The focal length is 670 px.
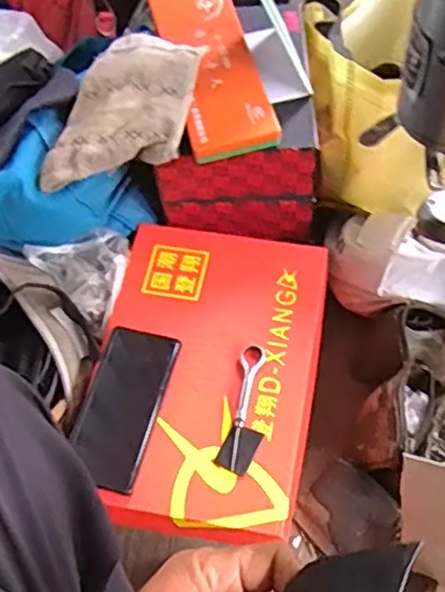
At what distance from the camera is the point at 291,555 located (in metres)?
0.325

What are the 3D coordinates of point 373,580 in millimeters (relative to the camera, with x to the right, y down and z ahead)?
(68, 128, 296)

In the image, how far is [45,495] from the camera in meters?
0.379

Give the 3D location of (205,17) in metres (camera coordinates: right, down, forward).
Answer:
(-0.018, -0.295, 0.717)

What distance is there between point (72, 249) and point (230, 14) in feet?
0.991

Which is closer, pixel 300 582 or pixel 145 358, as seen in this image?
pixel 300 582

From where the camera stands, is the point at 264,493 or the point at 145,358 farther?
the point at 145,358

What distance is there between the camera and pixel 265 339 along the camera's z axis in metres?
0.682

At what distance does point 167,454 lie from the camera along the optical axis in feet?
2.067

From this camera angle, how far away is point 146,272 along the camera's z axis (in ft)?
2.379

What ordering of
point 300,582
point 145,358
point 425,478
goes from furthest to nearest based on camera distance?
point 145,358 > point 425,478 > point 300,582

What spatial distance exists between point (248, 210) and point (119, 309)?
18.0cm

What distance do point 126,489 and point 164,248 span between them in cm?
26.1

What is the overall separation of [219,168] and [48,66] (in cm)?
22.5

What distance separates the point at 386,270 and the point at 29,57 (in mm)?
458

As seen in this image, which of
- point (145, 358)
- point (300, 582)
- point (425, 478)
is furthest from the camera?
point (145, 358)

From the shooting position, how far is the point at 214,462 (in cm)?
62.5

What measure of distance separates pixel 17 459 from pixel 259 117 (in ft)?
1.330

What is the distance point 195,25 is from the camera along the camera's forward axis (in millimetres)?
714

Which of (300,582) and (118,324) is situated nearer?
(300,582)

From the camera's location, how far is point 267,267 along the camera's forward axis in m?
0.720

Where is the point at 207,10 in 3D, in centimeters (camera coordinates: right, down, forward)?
(-1.5, -30.4, 72.1)

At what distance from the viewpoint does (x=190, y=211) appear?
29.14 inches
